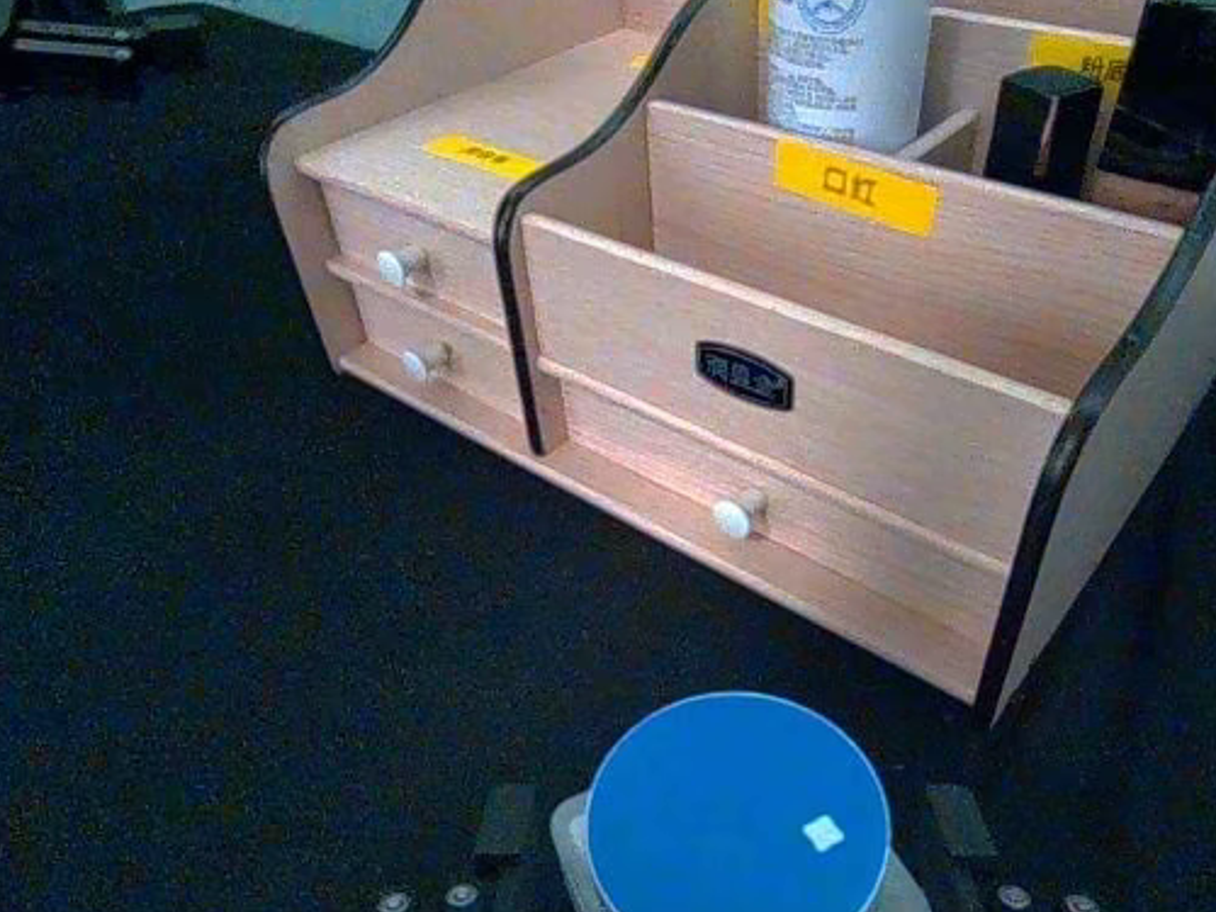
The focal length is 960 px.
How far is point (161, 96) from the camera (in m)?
0.621
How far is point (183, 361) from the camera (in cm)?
38.7
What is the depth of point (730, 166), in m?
0.282
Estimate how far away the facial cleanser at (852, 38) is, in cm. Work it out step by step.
Real span ≈ 4.2 cm
Edge pixels: (770, 37), (928, 40)
Apparent span = √((928 - 770)² + (40 - 37)²) = 158 px
Depth = focal length × real span / apparent span = 960 × 4.2 / 158 = 25.5 cm
